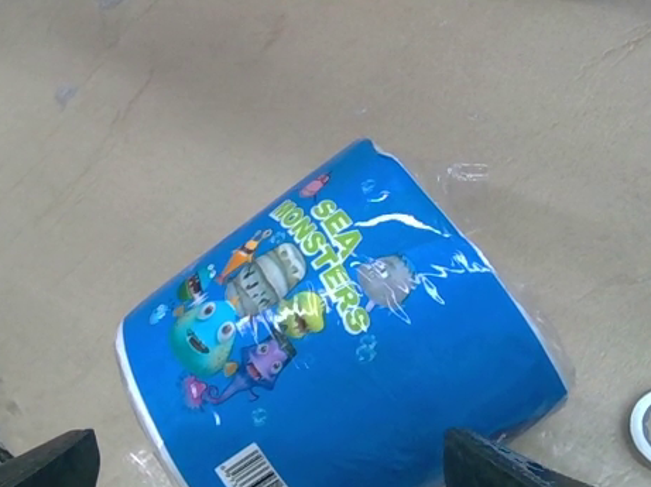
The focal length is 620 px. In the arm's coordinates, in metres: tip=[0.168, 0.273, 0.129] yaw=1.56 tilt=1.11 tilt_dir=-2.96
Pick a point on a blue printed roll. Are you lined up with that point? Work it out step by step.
Blue printed roll: at (336, 340)
Spot straight below the gripper: (288, 441)
Offset right in the image ~ 0.016 m
Offset up in the image ~ 0.024 m
Image right, in the arm's axes = (cos(yaw), sin(yaw)) = (cos(1.56), sin(1.56)) = (0.011, 1.000)
Image up, in the arm's axes = (-sin(yaw), cos(yaw)) = (-1.000, 0.011)
Move = offset right * image right + offset up * image up = 0.016 * (0.011, 1.000) + 0.024 * (-1.000, 0.011) = (-0.024, 0.016) m
Goal = tip + move = (0.168, 0.273) + (-0.024, 0.016) = (0.144, 0.289) m
Distance to move = sqrt((-0.024)**2 + 0.016**2) = 0.029 m
Lined up (within 0.02 m)? 0.029 >= 0.02, so no
